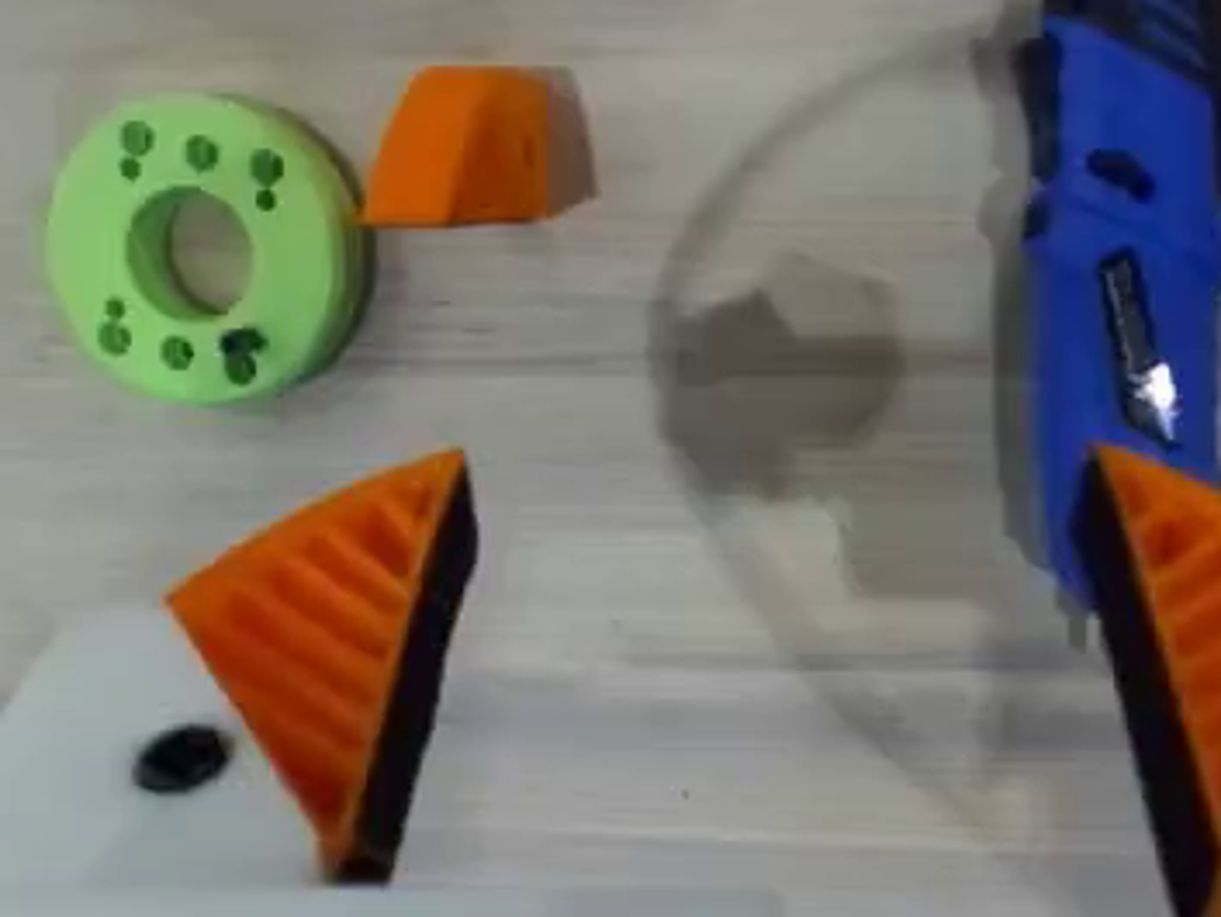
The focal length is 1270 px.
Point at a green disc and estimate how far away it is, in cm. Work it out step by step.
Location: (174, 147)
Opposite edges: (46, 249), (364, 249)
Span in the image = 364 − 46 = 318 px
Real span ≈ 9.1 cm
Depth = focal length × real span ÷ span in the image = 1270 × 9.1 ÷ 318 = 36.3 cm
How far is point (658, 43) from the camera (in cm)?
35.4
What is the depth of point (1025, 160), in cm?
34.9
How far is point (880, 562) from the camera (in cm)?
37.4
